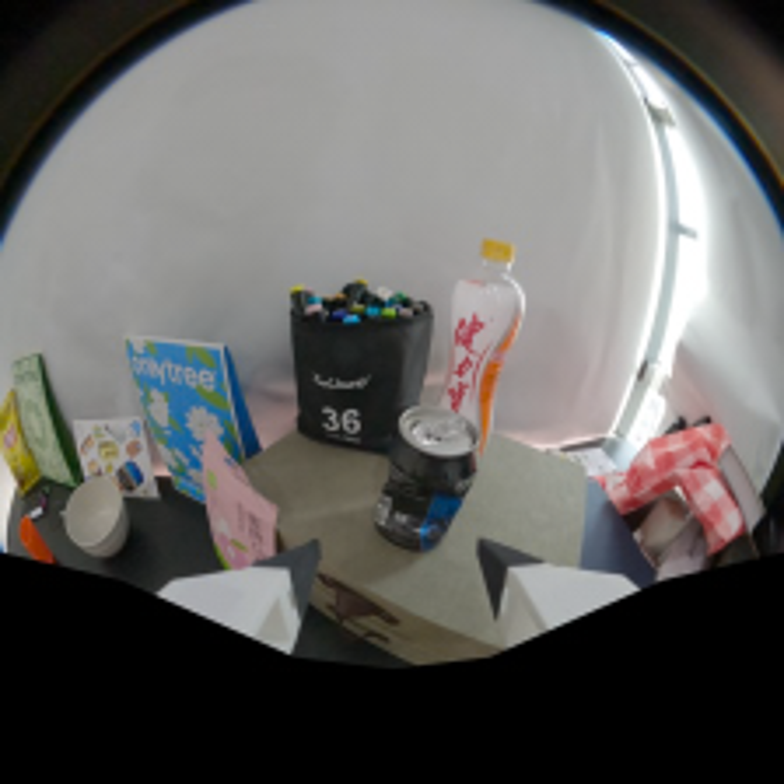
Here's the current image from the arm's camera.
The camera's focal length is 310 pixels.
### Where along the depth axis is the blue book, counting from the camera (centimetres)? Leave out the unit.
29.4

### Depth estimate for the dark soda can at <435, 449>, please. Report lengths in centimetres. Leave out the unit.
18.5

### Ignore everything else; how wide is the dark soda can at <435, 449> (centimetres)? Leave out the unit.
5.3

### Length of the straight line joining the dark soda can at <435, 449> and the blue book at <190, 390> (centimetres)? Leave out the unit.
28.1

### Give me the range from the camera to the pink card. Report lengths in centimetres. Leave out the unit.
26.0

